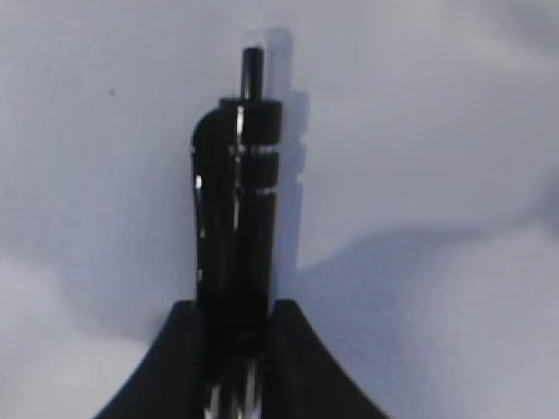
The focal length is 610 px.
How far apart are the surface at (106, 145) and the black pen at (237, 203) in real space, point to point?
28 mm
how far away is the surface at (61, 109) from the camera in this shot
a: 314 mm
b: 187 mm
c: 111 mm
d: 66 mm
c
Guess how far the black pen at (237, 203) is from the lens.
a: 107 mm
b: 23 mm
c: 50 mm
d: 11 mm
a
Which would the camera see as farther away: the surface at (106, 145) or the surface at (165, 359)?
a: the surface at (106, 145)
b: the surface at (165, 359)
a
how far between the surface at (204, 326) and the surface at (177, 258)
18 mm
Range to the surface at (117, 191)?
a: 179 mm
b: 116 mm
b
